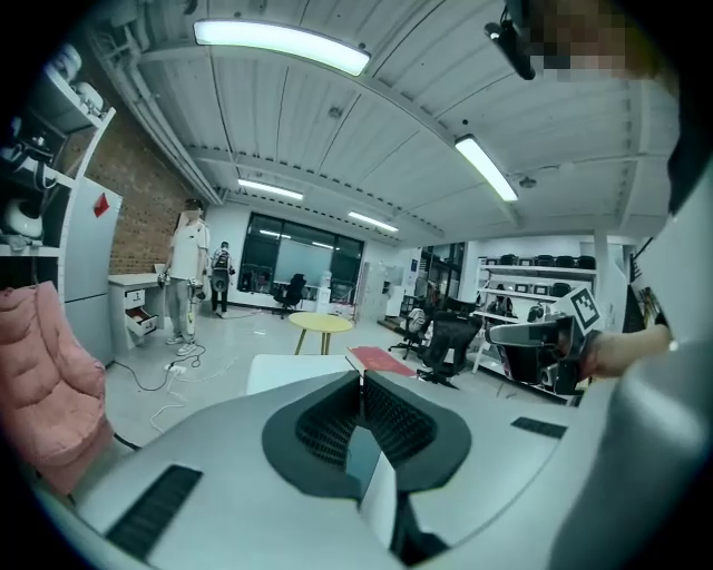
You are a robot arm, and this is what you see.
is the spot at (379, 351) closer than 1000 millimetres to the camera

Yes

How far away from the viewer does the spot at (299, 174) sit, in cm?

249 centimetres

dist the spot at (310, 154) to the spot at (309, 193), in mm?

1343 millimetres

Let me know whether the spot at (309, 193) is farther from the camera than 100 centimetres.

Yes

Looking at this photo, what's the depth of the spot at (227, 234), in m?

3.58 metres

